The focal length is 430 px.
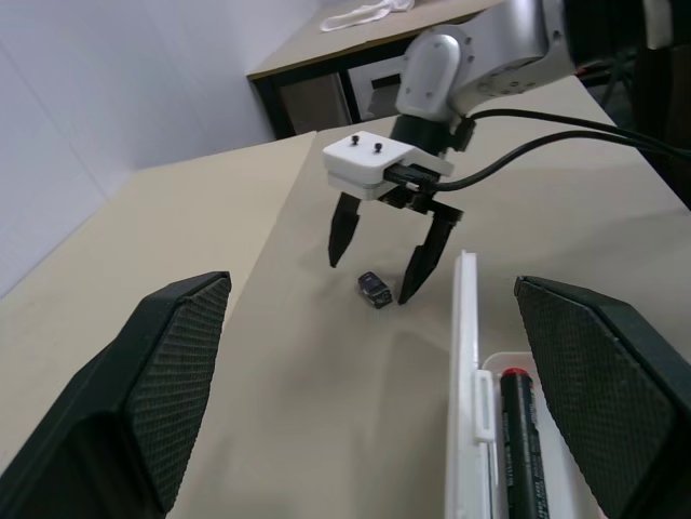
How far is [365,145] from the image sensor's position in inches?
11.85

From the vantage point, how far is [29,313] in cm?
53.7

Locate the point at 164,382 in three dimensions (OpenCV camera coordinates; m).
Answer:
(-0.028, 0.019, 0.066)

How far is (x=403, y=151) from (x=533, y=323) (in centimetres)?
21.2

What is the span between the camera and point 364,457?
0.828 feet

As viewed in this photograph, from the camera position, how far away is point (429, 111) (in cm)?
30.3

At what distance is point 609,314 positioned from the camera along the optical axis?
72 mm

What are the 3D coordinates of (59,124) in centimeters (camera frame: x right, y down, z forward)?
(-47.6, -22.8, 70.5)

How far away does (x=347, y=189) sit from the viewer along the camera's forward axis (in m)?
0.306

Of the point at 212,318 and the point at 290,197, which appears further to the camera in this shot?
the point at 290,197

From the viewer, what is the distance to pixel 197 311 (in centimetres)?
8.1

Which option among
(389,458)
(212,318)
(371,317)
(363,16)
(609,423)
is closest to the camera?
(609,423)

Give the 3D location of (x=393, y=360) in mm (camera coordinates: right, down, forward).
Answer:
(36, 73, 308)

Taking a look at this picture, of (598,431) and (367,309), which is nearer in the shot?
(598,431)

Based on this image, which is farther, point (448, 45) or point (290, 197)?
point (290, 197)

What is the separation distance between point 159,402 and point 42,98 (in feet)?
2.686

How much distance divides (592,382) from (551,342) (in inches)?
0.62

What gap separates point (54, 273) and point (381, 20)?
108.1 centimetres

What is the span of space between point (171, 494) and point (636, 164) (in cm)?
49.1

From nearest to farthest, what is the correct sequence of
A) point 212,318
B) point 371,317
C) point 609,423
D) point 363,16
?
point 609,423
point 212,318
point 371,317
point 363,16

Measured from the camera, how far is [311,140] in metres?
0.741

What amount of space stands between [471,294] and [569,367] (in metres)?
0.089

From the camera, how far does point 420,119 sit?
31.0cm
